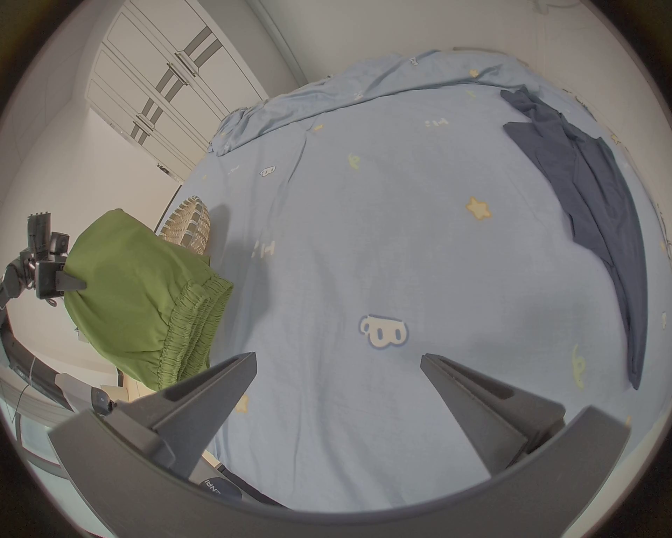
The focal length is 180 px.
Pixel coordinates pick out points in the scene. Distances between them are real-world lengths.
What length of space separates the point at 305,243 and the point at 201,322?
18.3 cm

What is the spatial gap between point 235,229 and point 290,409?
1.154ft

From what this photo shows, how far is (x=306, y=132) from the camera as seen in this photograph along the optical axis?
0.436 meters

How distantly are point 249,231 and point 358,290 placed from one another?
0.255 metres

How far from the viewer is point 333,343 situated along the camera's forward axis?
0.199 m

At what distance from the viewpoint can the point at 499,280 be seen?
6.17 inches

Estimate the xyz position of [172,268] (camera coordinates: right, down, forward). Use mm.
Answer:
(-205, -1, 180)

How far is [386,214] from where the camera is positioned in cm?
24.0

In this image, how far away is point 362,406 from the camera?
0.528ft

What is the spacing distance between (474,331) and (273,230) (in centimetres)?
32.4

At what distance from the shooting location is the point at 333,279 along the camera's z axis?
0.756 feet

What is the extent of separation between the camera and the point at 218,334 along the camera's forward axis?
0.267m

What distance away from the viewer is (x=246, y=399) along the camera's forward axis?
20.5cm

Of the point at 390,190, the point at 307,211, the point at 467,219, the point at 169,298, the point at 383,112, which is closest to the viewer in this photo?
the point at 169,298

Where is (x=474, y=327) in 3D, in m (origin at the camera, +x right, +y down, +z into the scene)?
(0.141, 0.059, 0.152)

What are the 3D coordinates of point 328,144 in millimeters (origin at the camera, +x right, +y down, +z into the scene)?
(-16, -287, 366)

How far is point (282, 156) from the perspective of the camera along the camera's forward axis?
1.378 ft

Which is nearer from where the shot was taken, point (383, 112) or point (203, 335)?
point (203, 335)

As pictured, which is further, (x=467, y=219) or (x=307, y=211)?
(x=307, y=211)

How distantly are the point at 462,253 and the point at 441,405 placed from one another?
164 millimetres

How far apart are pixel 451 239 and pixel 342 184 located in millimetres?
194

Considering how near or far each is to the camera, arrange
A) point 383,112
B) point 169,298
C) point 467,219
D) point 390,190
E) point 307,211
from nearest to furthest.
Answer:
point 169,298, point 467,219, point 390,190, point 307,211, point 383,112

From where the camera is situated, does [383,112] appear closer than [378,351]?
No
